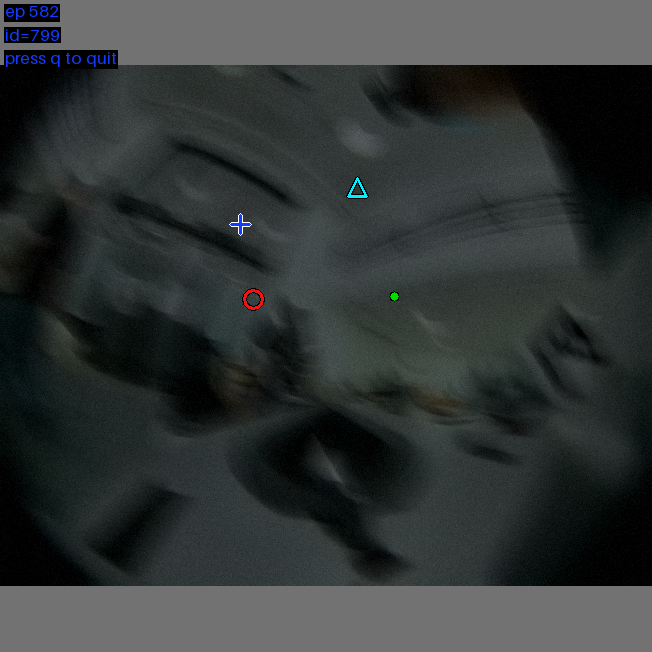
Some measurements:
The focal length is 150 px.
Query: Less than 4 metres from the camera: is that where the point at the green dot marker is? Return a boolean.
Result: True
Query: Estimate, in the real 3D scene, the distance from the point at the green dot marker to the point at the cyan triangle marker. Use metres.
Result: About 2.70 metres.
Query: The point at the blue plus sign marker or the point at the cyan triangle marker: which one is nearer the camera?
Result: The point at the blue plus sign marker.
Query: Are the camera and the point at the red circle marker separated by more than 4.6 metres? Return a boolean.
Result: False
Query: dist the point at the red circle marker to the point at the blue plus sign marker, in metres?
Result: About 1.49 metres.
